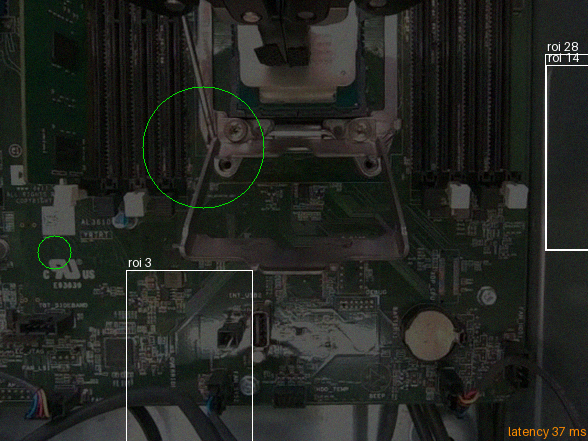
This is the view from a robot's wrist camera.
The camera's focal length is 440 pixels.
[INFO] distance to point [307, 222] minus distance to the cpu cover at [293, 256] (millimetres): 60
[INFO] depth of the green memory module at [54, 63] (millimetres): 147
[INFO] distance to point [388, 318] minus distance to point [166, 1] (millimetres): 67
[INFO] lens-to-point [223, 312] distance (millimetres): 175
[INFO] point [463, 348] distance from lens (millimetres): 173
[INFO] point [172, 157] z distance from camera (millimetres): 169
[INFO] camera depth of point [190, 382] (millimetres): 178
